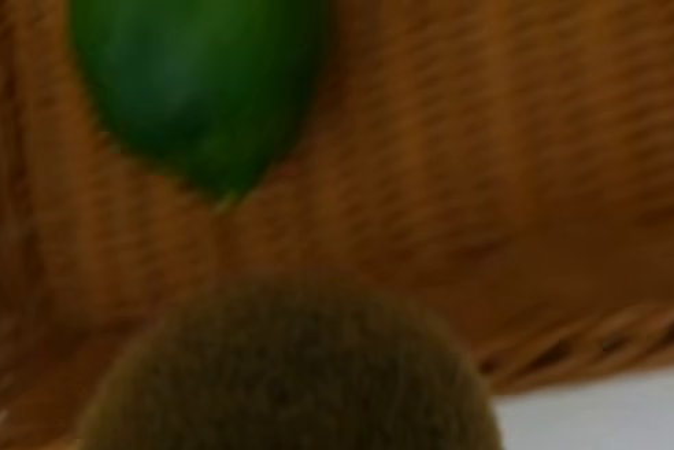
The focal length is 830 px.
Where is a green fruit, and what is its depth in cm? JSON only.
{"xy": [202, 85], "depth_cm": 22.2}
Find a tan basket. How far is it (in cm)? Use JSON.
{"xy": [491, 165], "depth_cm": 24.0}
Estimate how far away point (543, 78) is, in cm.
23.7
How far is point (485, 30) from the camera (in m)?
0.239
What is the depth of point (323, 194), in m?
0.251
